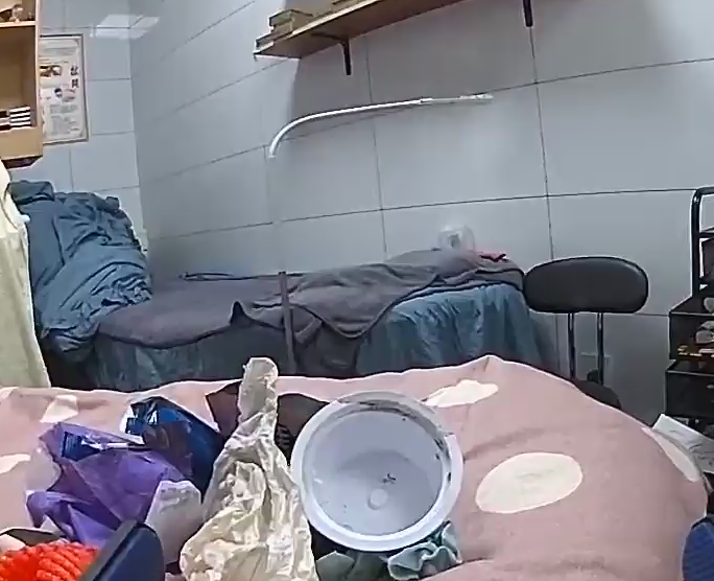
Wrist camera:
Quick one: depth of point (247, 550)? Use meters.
0.26 metres
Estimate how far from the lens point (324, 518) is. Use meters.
0.32 metres
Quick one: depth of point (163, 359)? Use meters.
1.64 metres
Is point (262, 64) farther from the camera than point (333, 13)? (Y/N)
Y
